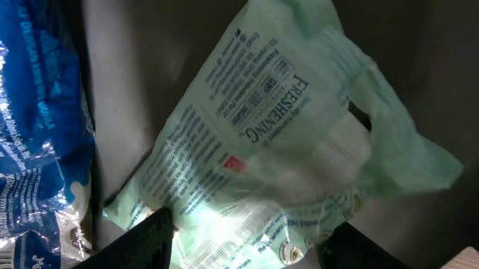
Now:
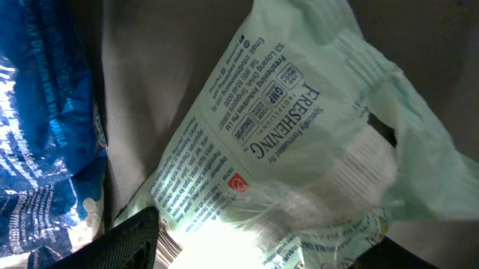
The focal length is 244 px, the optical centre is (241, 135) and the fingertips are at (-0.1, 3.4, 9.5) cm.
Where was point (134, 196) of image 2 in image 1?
[126, 184]
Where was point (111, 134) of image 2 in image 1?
[98, 121]
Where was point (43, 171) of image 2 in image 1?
[31, 153]
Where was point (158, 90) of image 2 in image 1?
[145, 78]
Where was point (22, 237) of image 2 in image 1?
[9, 220]
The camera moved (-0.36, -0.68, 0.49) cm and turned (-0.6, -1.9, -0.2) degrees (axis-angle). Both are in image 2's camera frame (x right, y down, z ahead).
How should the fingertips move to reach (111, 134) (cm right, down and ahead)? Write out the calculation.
Match in image 1: (98, 121)
Lens distortion: small
With the camera's turn undone = (98, 121) rotated by (0.6, 1.9, 0.2) degrees = (109, 118)
Disparity in y = 118 - 134 = -16 px
Pixels from centre = 118 - 135 = -17 px
Depth = (focal length * move down - pixels from centre * move ahead) / disparity = (244 * (-0.68) - (-17) * 0.49) / (-16) = (-165.92 - (-8.33)) / (-16) = -157.59 / (-16) = 9.8 cm
Right of the camera = (x - centre x) * depth / focal length = (111 - 241) * 9.8 / 244 = -5.2 cm
Down from the camera = (y - centre y) * depth / focal length = (134 - 135) * 9.8 / 244 = 0.0 cm
Offset = (right, down, depth) - fingertips = (-5.2, 0.0, 9.8) - (-0.1, 3.4, 9.5) = (-5.1, -3.4, 0.3) cm
Between the fingers? no
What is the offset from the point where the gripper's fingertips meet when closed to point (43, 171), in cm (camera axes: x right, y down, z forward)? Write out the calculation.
Match in image 1: (31, 153)
Lens distortion: small
With the camera's turn undone = (31, 153) rotated by (0.6, 1.9, 0.2) degrees = (45, 149)
Disparity in y = 149 - 171 = -22 px
Pixels from centre = 149 - 135 = 14 px
Depth = (focal length * move down - pixels from centre * move ahead) / disparity = (244 * (-0.68) - 14 * 0.49) / (-22) = (-165.92 - 6.86) / (-22) = -172.78 / (-22) = 7.9 cm
Right of the camera = (x - centre x) * depth / focal length = (43 - 241) * 7.9 / 244 = -6.4 cm
Down from the camera = (y - centre y) * depth / focal length = (171 - 135) * 7.9 / 244 = 1.2 cm
Offset = (right, down, depth) - fingertips = (-6.4, 1.2, 7.9) - (-0.1, 3.4, 9.5) = (-6.3, -2.2, -1.6) cm
Between the fingers? no
